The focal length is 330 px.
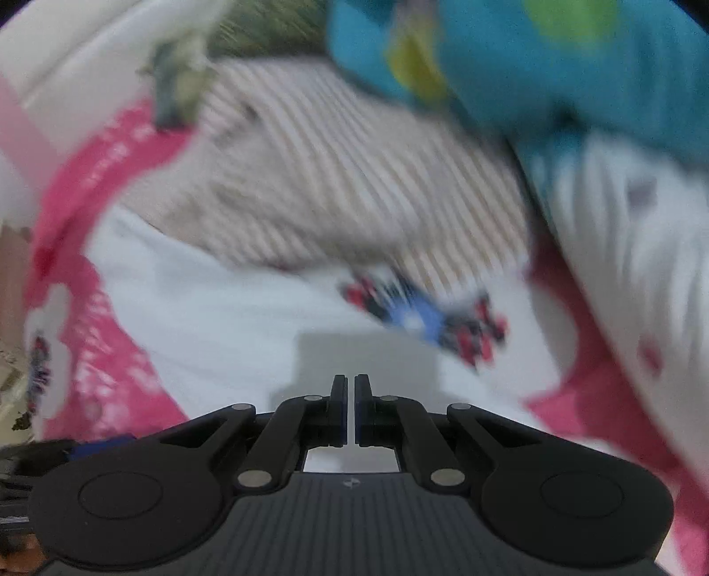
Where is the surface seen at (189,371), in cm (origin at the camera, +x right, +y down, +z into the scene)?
(-13.0, 4.9, 24.1)

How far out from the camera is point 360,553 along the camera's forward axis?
0.133 feet

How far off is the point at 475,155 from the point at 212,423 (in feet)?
0.66

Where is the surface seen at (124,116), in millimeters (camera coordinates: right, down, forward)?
(-429, -366, 436)

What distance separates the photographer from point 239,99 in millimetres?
220

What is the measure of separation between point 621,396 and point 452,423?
19.3 cm

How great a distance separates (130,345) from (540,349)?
343 mm

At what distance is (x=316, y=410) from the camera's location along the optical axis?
93 millimetres

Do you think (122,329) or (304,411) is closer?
(304,411)

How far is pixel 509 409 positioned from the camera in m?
0.19

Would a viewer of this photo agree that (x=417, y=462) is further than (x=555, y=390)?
No

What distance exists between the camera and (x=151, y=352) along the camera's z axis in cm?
25.4

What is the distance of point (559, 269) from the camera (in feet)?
0.70

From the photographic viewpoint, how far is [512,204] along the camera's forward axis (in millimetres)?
190

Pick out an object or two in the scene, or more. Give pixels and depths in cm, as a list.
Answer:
- olive green cloth (186, 84): 35.4 cm
- beige knit (337, 186): 17.8 cm
- white garment (231, 319): 25.1 cm

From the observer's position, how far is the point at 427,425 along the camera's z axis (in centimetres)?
7.8

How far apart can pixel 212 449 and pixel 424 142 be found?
19.2 cm

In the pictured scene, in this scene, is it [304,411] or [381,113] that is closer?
[304,411]
